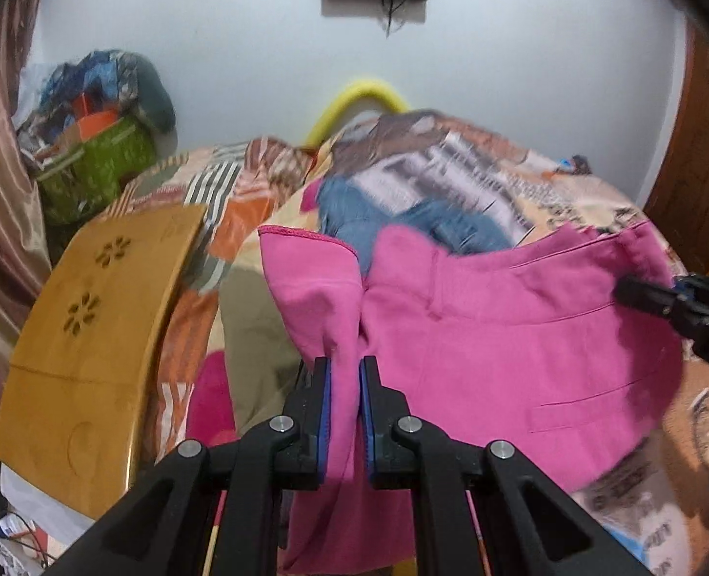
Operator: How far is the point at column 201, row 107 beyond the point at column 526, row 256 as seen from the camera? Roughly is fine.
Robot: 84 cm
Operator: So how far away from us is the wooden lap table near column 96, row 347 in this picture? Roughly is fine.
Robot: 26 cm
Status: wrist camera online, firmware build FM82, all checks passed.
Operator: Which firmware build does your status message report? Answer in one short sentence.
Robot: The firmware build is FM82.
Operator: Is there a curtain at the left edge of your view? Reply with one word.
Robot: Yes
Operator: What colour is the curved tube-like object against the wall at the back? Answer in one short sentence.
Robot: The curved object is yellow.
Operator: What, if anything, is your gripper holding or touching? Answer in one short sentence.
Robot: My gripper is holding a pink piece of clothing.
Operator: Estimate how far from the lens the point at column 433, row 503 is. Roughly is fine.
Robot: 4 cm
